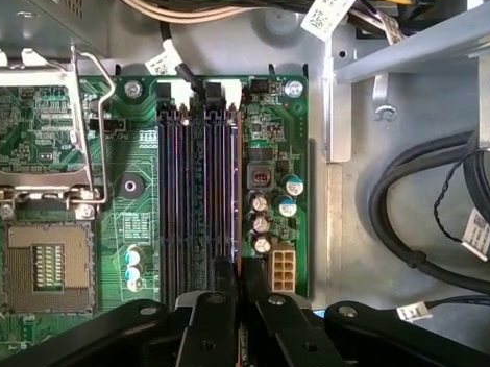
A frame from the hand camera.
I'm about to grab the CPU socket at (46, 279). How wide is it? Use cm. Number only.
4.0
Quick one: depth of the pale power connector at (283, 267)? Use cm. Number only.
17.7
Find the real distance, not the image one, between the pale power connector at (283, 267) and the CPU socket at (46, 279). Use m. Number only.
0.107
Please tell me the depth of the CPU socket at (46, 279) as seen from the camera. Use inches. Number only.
7.4
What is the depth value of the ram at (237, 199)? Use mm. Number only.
174
